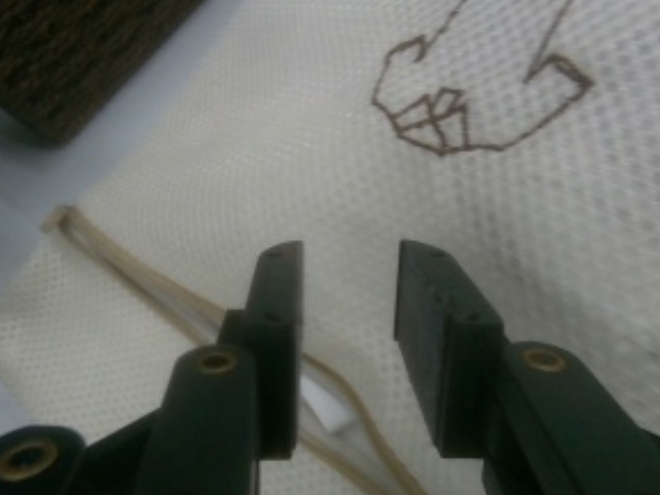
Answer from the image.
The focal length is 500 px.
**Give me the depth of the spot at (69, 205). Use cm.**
22.8 cm

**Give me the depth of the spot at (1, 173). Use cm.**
24.5 cm

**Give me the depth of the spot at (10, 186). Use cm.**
24.1 cm

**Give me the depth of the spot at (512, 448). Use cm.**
6.7 cm

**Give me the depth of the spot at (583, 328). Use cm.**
12.0 cm

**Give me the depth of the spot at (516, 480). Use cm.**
6.6 cm

